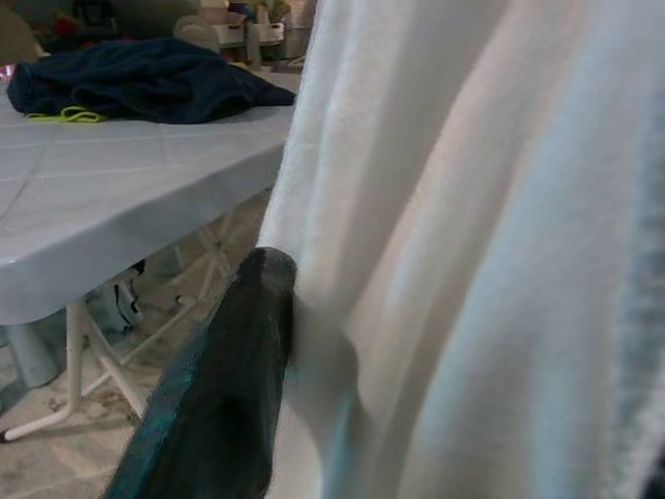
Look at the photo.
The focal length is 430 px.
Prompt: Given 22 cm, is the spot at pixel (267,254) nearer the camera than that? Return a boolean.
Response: True

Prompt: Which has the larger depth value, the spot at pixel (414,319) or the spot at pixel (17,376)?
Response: spot at pixel (17,376)

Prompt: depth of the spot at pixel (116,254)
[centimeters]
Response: 30.5

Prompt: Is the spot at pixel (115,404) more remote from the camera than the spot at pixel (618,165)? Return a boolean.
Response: True

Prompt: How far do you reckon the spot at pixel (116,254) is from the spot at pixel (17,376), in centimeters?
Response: 108.2

